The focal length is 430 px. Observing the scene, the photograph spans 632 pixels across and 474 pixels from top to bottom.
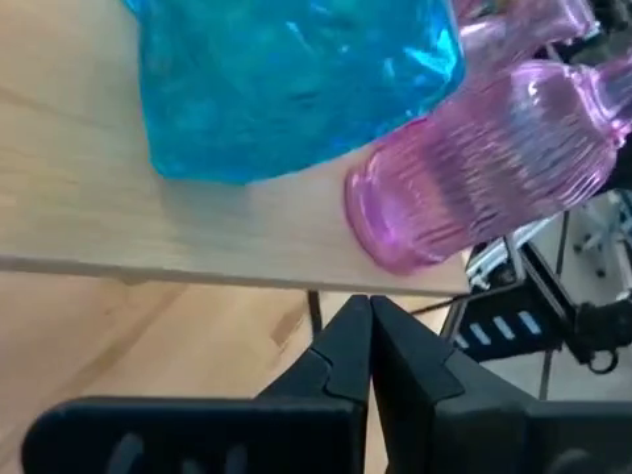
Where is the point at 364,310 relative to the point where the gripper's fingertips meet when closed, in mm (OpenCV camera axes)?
(-4, -4, -16)

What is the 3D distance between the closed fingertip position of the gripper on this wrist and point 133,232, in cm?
8.4

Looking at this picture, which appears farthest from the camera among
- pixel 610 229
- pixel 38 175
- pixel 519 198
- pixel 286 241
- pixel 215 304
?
pixel 610 229

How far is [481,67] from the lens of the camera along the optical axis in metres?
0.20

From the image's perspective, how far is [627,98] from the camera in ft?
0.45

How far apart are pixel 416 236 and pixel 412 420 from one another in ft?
0.43

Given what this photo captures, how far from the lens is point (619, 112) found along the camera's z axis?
0.454ft

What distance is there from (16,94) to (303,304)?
26.5 cm

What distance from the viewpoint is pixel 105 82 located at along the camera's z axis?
15.5 centimetres

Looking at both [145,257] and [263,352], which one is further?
[263,352]

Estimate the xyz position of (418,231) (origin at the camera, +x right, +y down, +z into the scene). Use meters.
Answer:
(0.046, -0.003, 0.188)

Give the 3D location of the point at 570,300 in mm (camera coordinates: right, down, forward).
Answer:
(404, 101, 653)

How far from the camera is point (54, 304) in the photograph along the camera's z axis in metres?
0.25

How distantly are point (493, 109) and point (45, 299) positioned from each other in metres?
0.25

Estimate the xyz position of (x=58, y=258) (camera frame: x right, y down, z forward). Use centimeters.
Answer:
(-7.4, 0.6, 12.6)

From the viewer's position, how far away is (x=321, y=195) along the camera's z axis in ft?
0.67

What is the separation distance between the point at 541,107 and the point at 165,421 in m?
0.16

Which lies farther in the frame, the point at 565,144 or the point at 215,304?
the point at 215,304

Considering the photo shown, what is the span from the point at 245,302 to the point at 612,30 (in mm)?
1523

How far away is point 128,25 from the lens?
17.0cm

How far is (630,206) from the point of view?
10.102 feet

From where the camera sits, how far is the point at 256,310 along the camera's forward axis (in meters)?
0.33

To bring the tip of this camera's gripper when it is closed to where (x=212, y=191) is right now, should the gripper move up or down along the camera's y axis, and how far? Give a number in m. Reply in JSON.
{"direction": "up", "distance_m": 0.037}

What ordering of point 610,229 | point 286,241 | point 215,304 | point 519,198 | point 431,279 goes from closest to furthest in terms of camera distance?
point 519,198
point 286,241
point 431,279
point 215,304
point 610,229

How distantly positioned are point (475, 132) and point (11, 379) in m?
0.26

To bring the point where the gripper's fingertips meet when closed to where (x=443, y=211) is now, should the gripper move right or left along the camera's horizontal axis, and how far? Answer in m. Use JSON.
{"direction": "right", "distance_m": 0.038}

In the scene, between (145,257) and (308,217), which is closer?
(145,257)
